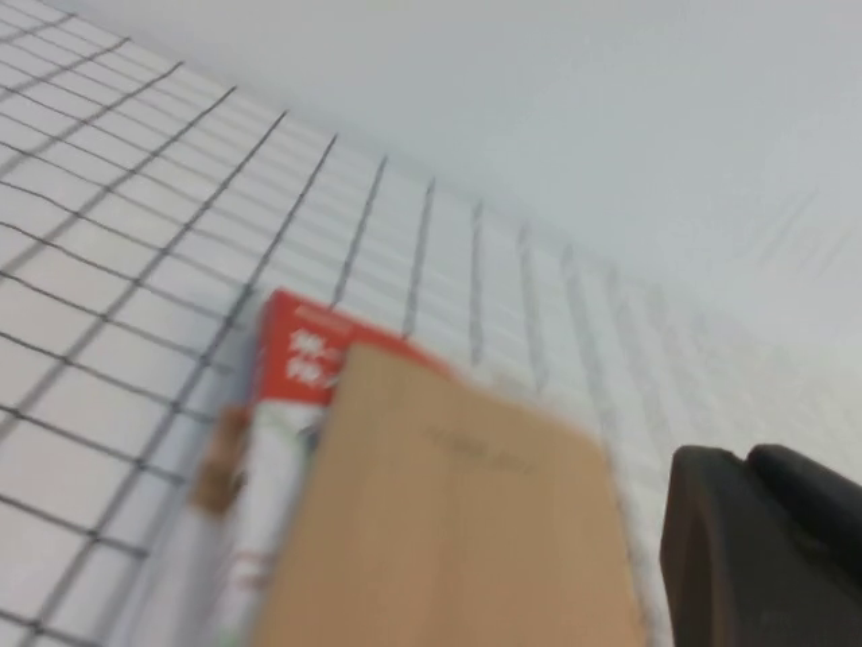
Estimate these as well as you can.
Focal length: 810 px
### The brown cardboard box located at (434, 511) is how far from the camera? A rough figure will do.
~0.31 m

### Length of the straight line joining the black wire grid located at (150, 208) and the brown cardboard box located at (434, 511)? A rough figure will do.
~0.27 m

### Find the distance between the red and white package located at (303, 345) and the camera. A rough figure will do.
~0.39 m

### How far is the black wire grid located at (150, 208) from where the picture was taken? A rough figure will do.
~0.48 m

